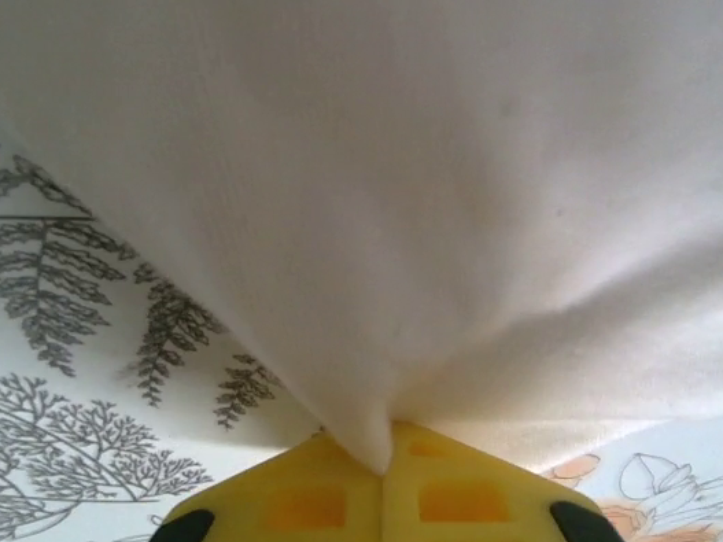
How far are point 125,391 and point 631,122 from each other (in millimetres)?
77

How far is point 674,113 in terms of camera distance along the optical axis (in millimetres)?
60

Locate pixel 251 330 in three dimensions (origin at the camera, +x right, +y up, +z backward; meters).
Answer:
(-0.015, -0.008, -0.072)

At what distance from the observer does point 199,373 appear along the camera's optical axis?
0.258 feet

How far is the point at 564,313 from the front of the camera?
0.258ft

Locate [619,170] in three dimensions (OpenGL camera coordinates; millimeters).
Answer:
(31, 12, -64)

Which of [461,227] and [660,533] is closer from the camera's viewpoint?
[461,227]

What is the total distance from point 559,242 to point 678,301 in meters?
0.03

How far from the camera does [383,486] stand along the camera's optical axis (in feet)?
0.23

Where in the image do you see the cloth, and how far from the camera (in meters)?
[382,195], 0.062 meters

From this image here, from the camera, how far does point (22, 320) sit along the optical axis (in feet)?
0.22

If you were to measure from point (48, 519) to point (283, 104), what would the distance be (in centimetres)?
9.2

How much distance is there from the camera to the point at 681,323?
0.270ft

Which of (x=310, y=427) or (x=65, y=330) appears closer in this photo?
(x=65, y=330)

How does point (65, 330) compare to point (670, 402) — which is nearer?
point (65, 330)

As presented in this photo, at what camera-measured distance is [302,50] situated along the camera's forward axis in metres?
0.05

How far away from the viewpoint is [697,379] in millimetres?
91
